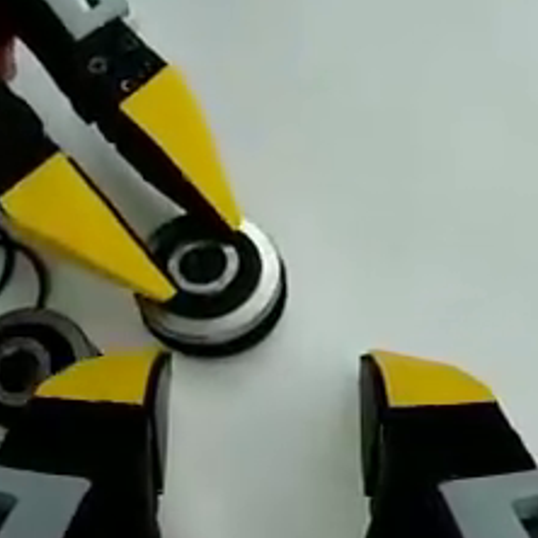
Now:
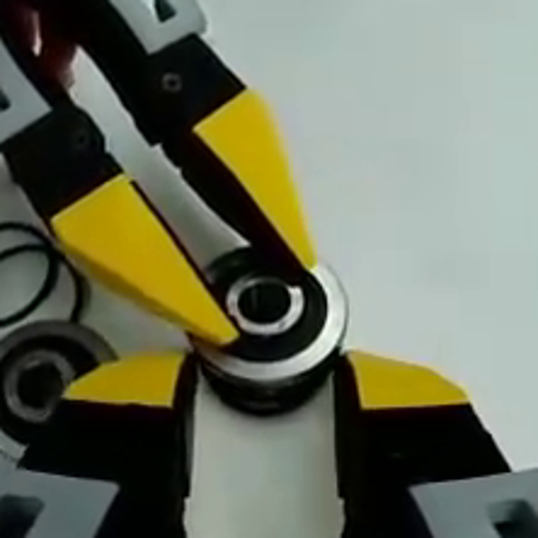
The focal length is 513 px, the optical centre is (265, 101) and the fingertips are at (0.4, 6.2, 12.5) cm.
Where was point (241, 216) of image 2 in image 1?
[172, 186]
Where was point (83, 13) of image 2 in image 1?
[17, 7]
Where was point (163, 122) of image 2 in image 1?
[95, 102]
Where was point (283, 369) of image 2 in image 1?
[224, 323]
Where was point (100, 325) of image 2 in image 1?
[63, 305]
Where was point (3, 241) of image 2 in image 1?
out of view
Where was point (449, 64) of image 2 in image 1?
[383, 30]
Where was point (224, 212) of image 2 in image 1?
[159, 183]
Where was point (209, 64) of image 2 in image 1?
[131, 45]
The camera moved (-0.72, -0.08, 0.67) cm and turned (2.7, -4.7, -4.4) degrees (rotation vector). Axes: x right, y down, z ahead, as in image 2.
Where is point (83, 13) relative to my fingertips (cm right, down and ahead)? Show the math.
In image 1: (17, 7)
Lens distortion: too large to triangulate
Estimated depth ≈ 14.0 cm
Right of the camera ≈ -5.2 cm
Down from the camera ≈ -2.6 cm
From the fingertips = (right, down, depth) - fingertips = (-5.2, -2.6, 14.0) - (0.4, 6.2, 12.5) = (-5.6, -8.8, 1.5) cm
Between the fingers? no
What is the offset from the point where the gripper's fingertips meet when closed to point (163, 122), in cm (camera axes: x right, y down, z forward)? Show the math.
In image 1: (95, 102)
Lens distortion: too large to triangulate
Estimated depth ≈ 13.1 cm
Right of the camera = (x - centre x) × depth / focal length = (163 - 265) × 13.1 / 513 = -2.6 cm
Down from the camera = (y - centre y) × depth / focal length = (122 - 101) × 13.1 / 513 = 0.5 cm
From the fingertips = (right, down, depth) - fingertips = (-2.6, 0.5, 13.1) - (0.4, 6.2, 12.5) = (-3.0, -5.7, 0.6) cm
Between the fingers? no
